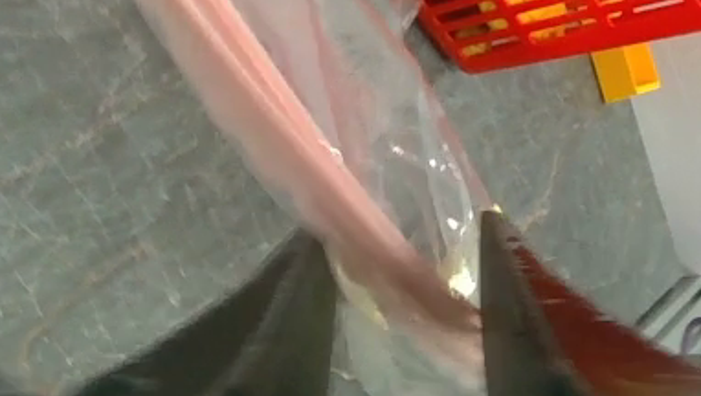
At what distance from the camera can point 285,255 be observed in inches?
5.02

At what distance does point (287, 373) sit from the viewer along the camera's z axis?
3.99 inches

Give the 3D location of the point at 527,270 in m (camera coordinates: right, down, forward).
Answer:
(0.026, 0.010, 0.115)

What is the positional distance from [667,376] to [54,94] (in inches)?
10.87

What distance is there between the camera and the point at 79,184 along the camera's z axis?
1.009 ft

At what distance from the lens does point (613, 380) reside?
7.7 centimetres

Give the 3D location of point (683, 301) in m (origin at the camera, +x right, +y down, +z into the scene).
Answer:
(0.317, 0.098, 0.737)

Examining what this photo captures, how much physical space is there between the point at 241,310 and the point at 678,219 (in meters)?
0.760

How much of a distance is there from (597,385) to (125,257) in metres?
0.265

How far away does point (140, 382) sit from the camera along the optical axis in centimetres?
8.1

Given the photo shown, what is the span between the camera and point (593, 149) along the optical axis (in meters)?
0.661

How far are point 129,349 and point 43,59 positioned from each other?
0.114 metres

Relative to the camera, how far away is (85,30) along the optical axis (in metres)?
0.321

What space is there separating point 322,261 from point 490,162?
41.2 cm

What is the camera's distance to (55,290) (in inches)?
11.52

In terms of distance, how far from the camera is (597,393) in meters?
0.070

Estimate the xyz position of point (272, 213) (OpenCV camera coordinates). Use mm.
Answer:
(-35, 7, 377)

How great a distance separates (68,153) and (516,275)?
0.769 feet
